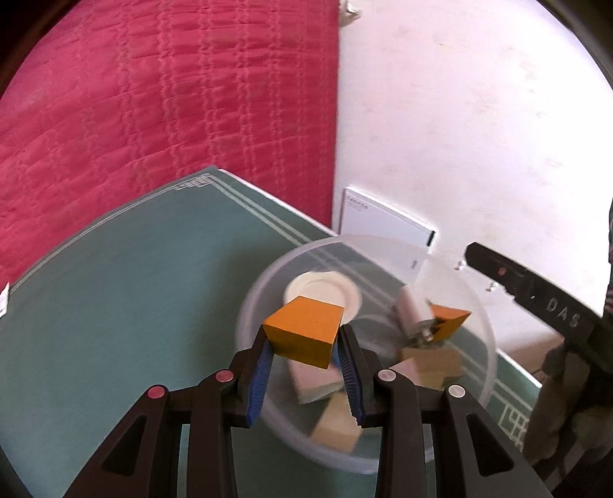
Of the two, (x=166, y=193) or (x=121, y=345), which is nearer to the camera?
(x=121, y=345)

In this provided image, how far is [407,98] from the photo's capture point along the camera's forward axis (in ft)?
1.770

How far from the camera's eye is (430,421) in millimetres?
64

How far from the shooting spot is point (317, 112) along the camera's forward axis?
67.2cm

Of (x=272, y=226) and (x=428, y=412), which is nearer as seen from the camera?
(x=428, y=412)

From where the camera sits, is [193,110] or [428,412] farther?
[193,110]

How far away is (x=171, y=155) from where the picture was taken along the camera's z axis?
0.452 m

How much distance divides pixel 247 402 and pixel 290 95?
75.7cm

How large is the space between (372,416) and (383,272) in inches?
8.49

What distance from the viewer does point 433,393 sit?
0.230 ft

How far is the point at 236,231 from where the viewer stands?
318 mm

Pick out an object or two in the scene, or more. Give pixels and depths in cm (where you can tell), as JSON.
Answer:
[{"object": "orange wooden block", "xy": [303, 331], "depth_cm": 9.6}, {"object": "red quilted mattress", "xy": [153, 96], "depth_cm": 33.2}, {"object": "white charger plug", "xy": [412, 310], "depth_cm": 19.2}, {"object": "green table", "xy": [127, 291], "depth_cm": 23.0}, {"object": "white lid", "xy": [326, 289], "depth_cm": 21.9}, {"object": "clear plastic bowl", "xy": [485, 330]}]

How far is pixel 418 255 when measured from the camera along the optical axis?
0.243 meters

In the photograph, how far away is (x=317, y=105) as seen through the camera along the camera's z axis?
0.653 m

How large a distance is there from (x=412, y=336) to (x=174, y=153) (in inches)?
23.67

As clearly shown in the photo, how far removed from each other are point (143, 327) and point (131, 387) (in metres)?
0.068

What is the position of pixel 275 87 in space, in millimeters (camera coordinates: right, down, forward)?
(-95, -520, 523)

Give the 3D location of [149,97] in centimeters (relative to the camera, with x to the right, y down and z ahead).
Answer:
(-35.2, -38.1, 32.7)
